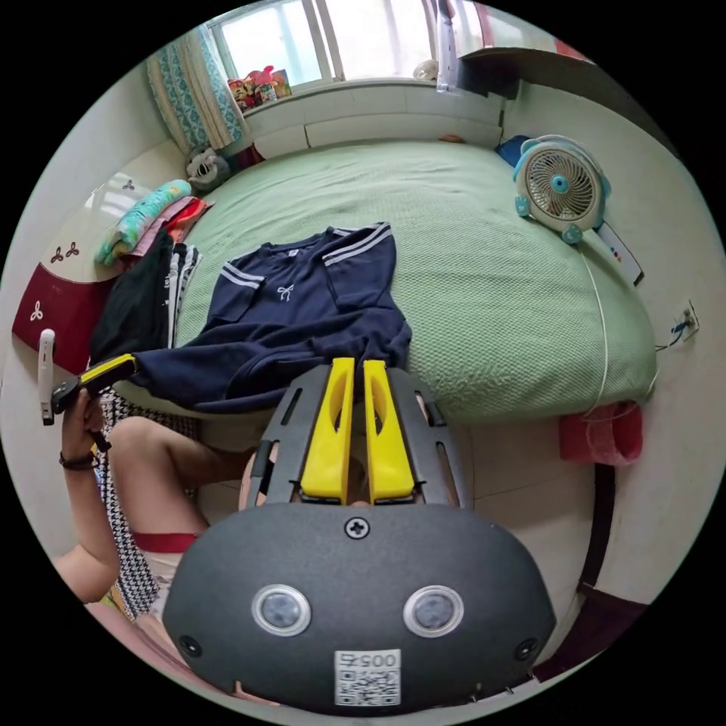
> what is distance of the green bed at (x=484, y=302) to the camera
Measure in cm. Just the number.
36.5
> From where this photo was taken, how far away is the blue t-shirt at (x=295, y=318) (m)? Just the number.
0.400
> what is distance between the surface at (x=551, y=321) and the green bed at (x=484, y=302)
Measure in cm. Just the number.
16.0
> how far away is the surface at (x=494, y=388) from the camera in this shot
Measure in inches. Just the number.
12.8
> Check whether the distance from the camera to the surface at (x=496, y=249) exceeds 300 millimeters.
Yes.
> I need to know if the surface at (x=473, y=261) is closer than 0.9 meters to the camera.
Yes.
